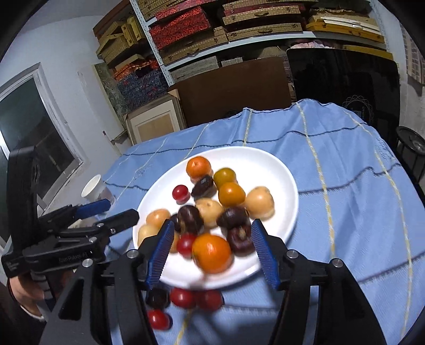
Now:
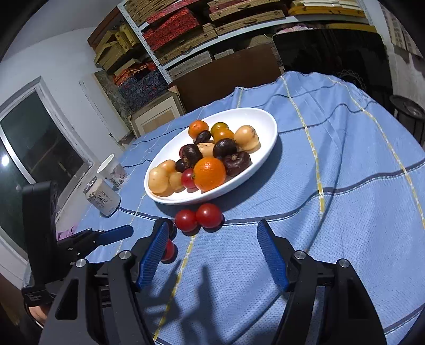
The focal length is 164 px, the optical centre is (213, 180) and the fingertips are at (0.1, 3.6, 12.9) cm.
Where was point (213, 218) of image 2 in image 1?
[212, 301]
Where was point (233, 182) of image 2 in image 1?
[241, 277]
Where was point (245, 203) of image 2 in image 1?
[247, 288]
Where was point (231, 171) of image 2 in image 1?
[238, 251]
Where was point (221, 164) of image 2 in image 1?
[226, 245]
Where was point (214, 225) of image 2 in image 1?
[213, 308]
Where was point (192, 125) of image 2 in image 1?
[192, 162]
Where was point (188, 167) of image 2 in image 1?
[185, 233]
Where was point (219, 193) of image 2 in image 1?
[222, 285]
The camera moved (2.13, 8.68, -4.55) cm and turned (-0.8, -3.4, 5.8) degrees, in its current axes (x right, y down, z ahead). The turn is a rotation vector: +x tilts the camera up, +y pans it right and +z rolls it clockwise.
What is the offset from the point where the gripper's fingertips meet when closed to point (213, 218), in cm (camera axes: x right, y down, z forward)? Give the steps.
Same point in image 1: (212, 301)
Lens distortion: too large to triangulate
Estimated depth ≈ 18.0 cm
Right of the camera = (x - centre x) · depth / focal length = (213 - 213) · 18.0 / 164 = 0.0 cm
Down from the camera = (y - centre y) · depth / focal length = (218 - 180) · 18.0 / 164 = 4.2 cm
Offset = (right, down, depth) - fingertips = (0.0, 4.2, 18.0) - (0.1, 3.6, 12.9) = (-0.1, 0.6, 5.1) cm
Between the fingers? no
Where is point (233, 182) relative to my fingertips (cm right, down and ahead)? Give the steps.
Same point in image 1: (241, 277)
Lens distortion: too large to triangulate
Estimated depth ≈ 18.1 cm
Right of the camera = (x - centre x) · depth / focal length = (233 - 213) · 18.1 / 164 = 2.2 cm
Down from the camera = (y - centre y) · depth / focal length = (182 - 180) · 18.1 / 164 = 0.2 cm
Offset = (right, down, depth) - fingertips = (2.2, 0.2, 18.1) - (0.1, 3.6, 12.9) = (2.1, -3.4, 5.2) cm
Between the fingers? no
